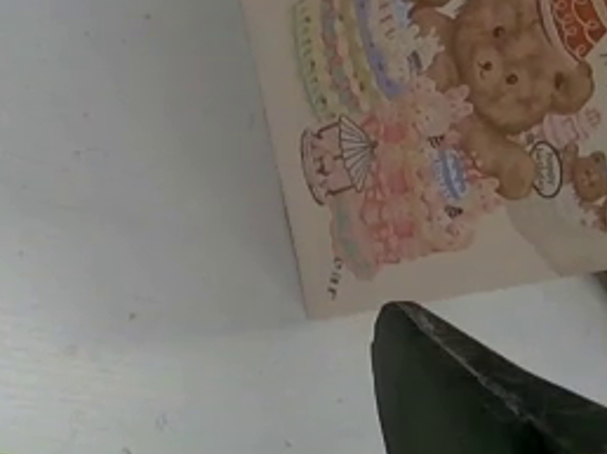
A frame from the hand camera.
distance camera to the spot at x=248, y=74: 44.4cm
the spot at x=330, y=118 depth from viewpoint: 41.0cm
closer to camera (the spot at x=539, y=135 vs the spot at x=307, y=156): the spot at x=539, y=135
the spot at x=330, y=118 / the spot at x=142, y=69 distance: 8.6cm
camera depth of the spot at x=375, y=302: 39.2cm
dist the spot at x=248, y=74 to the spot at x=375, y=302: 12.9cm
